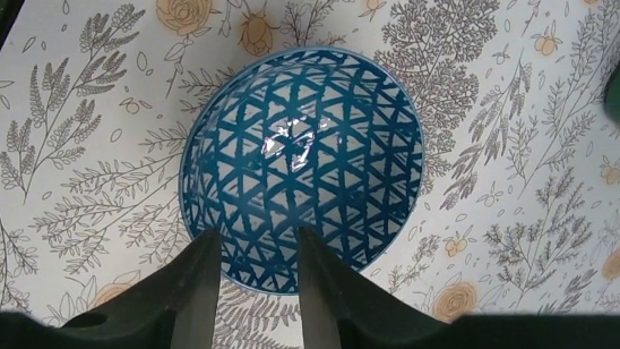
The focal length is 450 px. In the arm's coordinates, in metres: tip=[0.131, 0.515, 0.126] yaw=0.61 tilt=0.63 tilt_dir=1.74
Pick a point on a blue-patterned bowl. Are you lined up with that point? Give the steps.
Blue-patterned bowl: pixel (310, 138)
Spot straight below the gripper: (211, 169)
Error right in the image ≈ 0.057 m
Error up in the image ≈ 0.009 m
Image right, in the arm's axes = (cos(yaw), sin(yaw)) = (cos(0.61), sin(0.61)) = (0.820, 0.573)
Image up, in the arm's axes = (-sin(yaw), cos(yaw)) = (-0.573, 0.820)
Move = error right · image right + error up · image up = 0.057 · (0.820, 0.573) + 0.009 · (-0.573, 0.820) = (0.042, 0.040) m
Goal = tip + move = (0.131, 0.515) + (0.042, 0.040) = (0.173, 0.555) m
Length of the move = √(0.042² + 0.040²) = 0.058 m
Lined up (within 0.02 m)? 0.058 ≥ 0.02, so no
